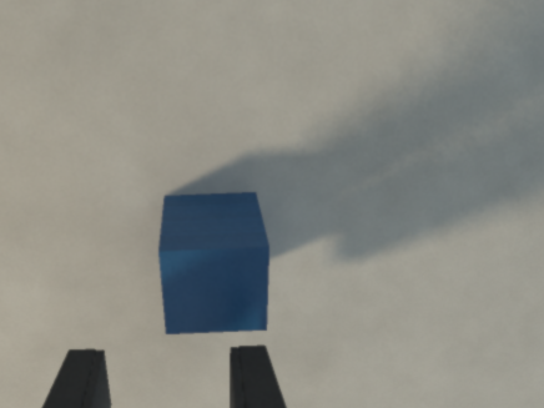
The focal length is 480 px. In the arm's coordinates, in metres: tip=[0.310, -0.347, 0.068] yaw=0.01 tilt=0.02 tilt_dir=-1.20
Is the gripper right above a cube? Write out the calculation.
Cube: pixel (213, 263)
Spot straight below the gripper: (173, 282)
Error right in the picture ≈ 0.014 m
Error up in the picture ≈ 0.033 m
Picture right, in the arm's axes = (cos(yaw), sin(yaw)) = (cos(0.01), sin(0.01)) = (1.000, 0.010)
Picture up, in the arm's axes = (-sin(yaw), cos(yaw)) = (-0.010, 1.000)
Move = error right × picture right + error up × picture up = 0.014 × (1.000, 0.010) + 0.033 × (-0.010, 1.000) = (0.014, 0.033) m
New position = tip + move = (0.310, -0.347) + (0.014, 0.033) = (0.324, -0.314) m
Distance to move = √(0.014² + 0.033²) = 0.036 m
Lined up (within 0.02 m)? 0.036 ≥ 0.02, so no
